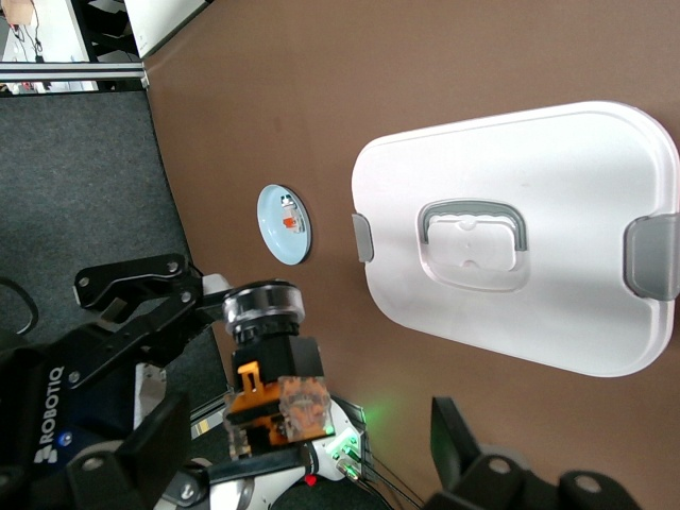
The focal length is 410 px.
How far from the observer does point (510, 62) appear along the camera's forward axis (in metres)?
0.483

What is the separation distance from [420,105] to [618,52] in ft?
0.810

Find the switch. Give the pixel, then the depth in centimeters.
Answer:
(277, 373), 21.6 centimeters

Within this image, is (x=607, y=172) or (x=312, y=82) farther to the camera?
(x=312, y=82)

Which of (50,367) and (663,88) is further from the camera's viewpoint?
(663,88)

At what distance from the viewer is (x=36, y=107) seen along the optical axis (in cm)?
115.8

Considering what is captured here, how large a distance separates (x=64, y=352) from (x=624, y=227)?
40.1 centimetres

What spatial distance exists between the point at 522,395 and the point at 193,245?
1129 mm

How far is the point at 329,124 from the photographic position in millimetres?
739

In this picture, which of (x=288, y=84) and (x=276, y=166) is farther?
(x=276, y=166)

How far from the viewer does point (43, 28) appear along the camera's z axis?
6.691 ft

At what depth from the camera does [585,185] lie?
1.061 feet

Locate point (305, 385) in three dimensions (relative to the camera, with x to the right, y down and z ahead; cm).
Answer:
(-1.9, 6.7, 21.6)

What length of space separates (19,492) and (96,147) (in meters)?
1.409

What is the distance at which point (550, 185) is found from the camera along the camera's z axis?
0.343 metres

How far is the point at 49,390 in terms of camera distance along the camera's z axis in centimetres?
23.8

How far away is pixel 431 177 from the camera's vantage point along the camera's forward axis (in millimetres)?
429

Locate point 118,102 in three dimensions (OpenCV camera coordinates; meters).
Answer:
(-0.705, -0.487, 1.283)
